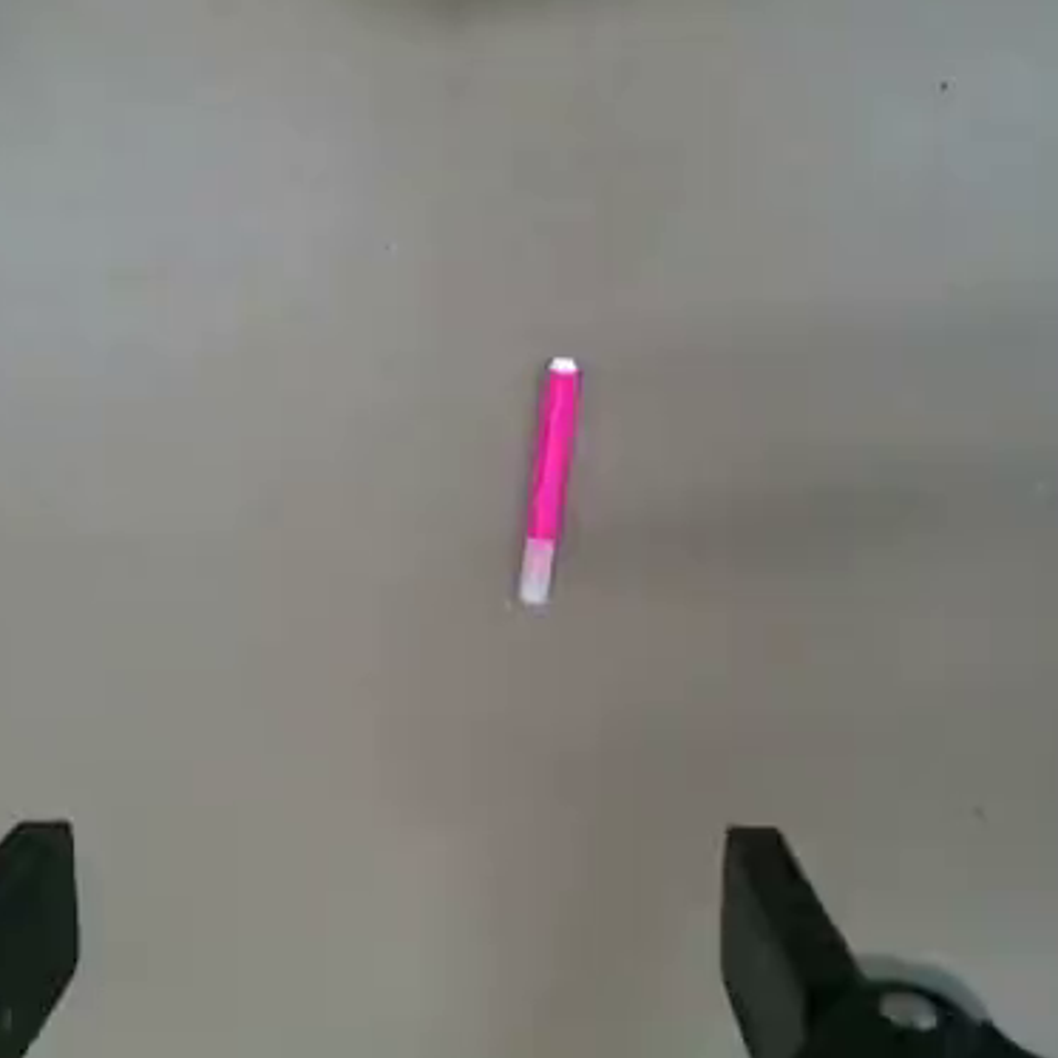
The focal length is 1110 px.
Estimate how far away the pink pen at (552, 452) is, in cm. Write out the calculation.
Real size: about 13.3 cm
Endpoints: (534, 606), (564, 358)
Size in the image = sqrt((564 - 534)^2 + (606 - 358)^2) = 250 px
Distance from the camera = focal length * real size / size in the image = 1110 * 13.3 / 250 = 59.1 cm
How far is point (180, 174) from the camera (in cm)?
56.4
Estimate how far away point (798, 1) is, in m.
0.551
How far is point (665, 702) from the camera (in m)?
0.619
